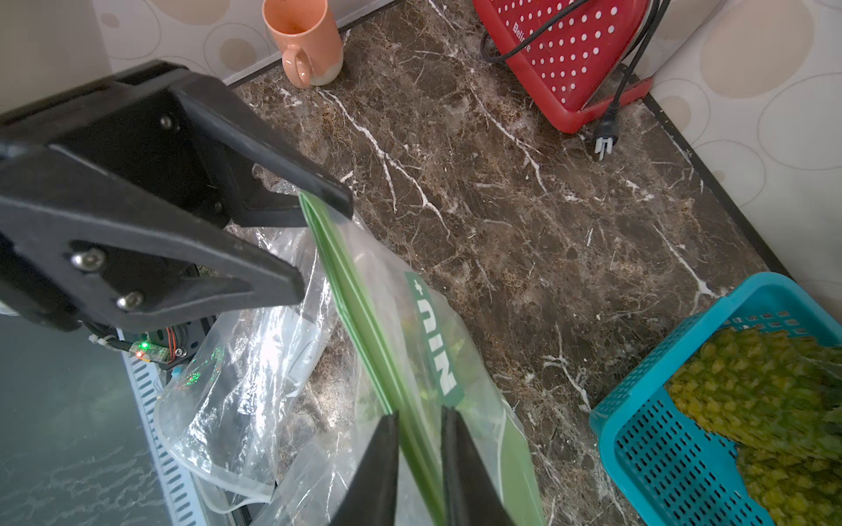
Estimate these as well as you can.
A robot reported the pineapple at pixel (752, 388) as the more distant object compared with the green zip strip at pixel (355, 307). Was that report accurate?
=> Yes.
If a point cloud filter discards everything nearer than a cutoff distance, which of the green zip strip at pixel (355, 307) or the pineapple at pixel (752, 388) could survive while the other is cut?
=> The pineapple.
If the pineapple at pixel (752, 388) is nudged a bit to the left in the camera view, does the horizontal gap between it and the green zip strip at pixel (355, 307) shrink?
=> Yes.
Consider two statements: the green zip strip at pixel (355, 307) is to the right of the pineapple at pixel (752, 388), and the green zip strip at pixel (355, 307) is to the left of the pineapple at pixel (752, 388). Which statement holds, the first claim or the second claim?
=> The second claim.
